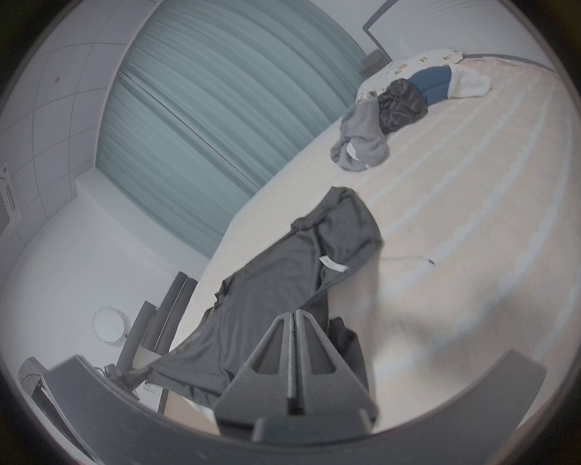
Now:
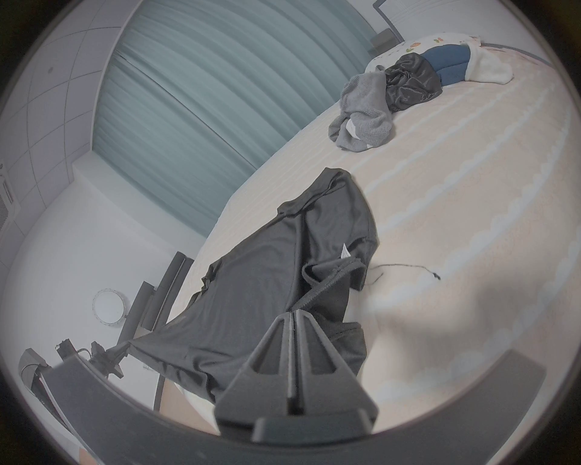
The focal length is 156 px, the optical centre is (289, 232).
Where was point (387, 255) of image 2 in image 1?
[391, 251]
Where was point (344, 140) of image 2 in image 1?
[345, 161]
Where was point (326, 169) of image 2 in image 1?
[332, 188]
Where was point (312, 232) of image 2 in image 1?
[326, 241]
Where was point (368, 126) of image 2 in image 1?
[366, 149]
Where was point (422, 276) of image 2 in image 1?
[420, 264]
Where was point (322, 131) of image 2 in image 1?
[323, 152]
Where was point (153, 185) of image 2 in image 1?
[156, 205]
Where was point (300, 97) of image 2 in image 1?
[298, 120]
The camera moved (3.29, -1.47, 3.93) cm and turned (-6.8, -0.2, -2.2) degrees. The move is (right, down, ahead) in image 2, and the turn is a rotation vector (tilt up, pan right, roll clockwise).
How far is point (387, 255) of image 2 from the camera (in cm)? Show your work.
Match in image 1: (391, 251)
Lens distortion: too large to triangulate
Depth by eye ≈ 14.4 cm
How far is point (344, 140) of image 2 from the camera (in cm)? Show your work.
Match in image 1: (345, 161)
Lens distortion: too large to triangulate
Depth by eye ≈ 30.7 cm
